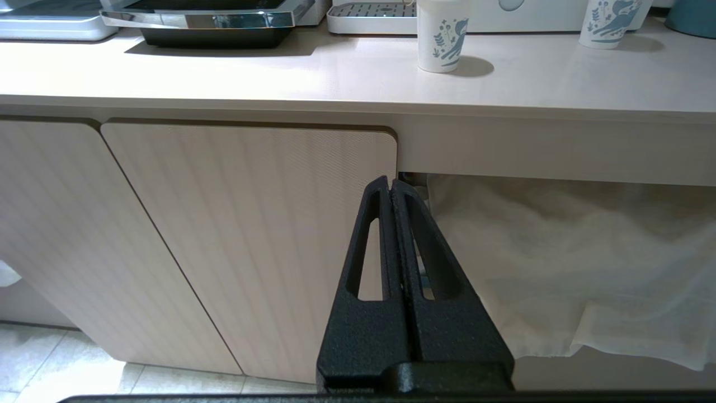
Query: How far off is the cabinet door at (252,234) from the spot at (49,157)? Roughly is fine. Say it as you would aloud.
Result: Three hundred twenty-two millimetres.
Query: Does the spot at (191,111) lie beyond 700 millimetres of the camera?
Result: No.
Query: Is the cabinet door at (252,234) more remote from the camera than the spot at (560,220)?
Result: No.
